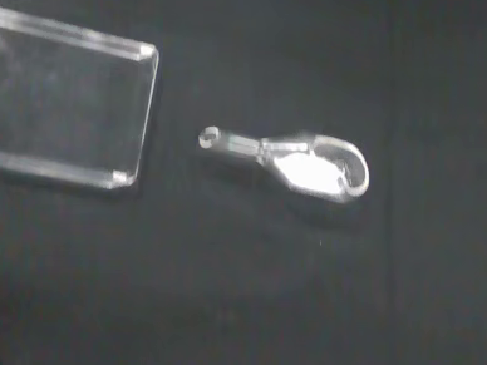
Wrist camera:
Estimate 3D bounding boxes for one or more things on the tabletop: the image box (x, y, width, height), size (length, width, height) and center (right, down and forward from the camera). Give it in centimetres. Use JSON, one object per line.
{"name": "clear glass spoon", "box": [198, 127, 171, 76], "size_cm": [10.4, 2.9, 2.3], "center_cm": [2.7, -1.4, 46.1]}

